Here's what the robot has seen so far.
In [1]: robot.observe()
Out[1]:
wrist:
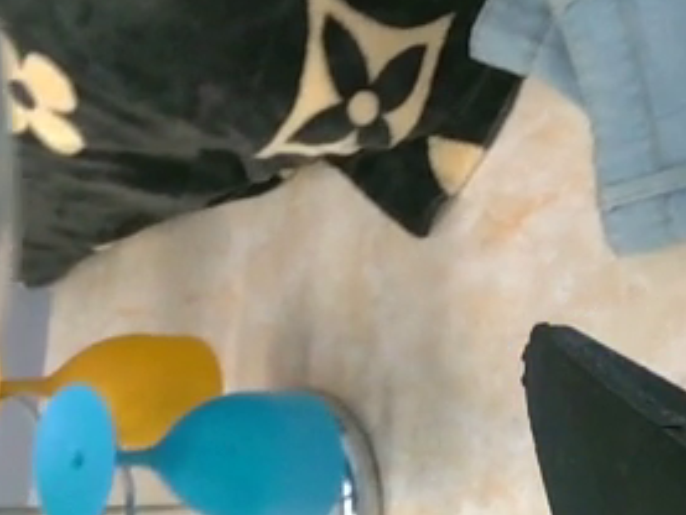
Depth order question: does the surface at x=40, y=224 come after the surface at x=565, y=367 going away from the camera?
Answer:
Yep.
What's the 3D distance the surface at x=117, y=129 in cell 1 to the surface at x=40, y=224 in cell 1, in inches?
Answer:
7.6 inches.
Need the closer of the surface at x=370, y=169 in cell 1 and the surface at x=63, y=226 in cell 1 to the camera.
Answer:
The surface at x=370, y=169 in cell 1.
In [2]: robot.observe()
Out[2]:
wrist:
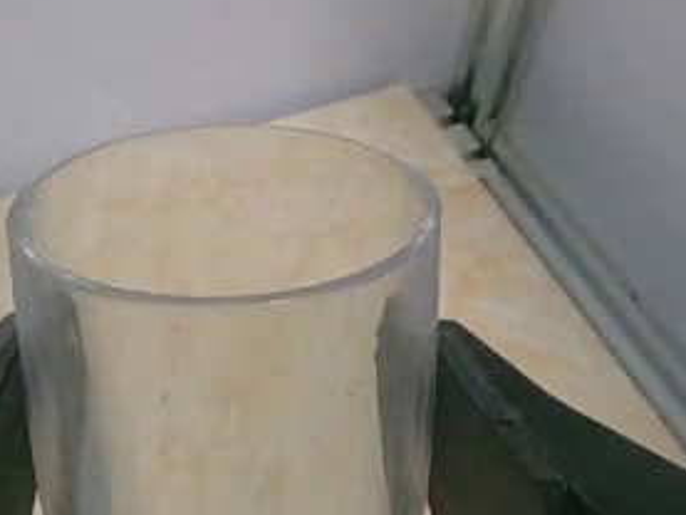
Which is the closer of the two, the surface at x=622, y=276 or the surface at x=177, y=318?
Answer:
The surface at x=177, y=318.
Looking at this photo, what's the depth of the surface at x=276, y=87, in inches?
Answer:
20.4 inches.
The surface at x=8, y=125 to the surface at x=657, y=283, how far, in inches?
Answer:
13.3 inches.
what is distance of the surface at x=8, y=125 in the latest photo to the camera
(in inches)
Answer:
17.9 inches.
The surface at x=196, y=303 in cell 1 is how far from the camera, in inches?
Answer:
32.6 inches.
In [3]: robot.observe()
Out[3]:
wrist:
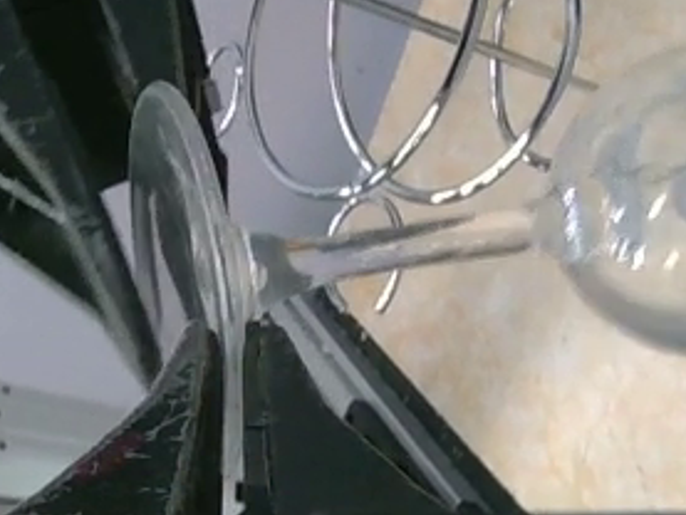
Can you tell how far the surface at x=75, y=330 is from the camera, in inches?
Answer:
34.8 inches.
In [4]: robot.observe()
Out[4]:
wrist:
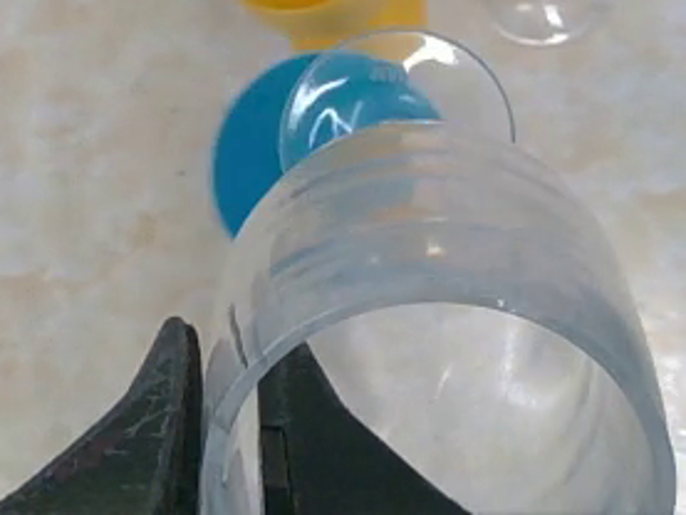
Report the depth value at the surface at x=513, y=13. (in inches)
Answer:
20.0 inches.
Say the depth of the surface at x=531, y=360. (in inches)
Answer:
6.9 inches.
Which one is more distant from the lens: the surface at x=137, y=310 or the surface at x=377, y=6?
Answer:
The surface at x=137, y=310.
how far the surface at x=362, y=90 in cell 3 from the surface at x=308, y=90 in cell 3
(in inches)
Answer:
2.2 inches.
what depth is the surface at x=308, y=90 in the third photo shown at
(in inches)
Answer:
34.6 inches.
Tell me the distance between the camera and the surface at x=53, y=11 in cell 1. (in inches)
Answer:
23.4 inches.
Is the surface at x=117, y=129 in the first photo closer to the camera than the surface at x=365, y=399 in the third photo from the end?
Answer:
Nope.
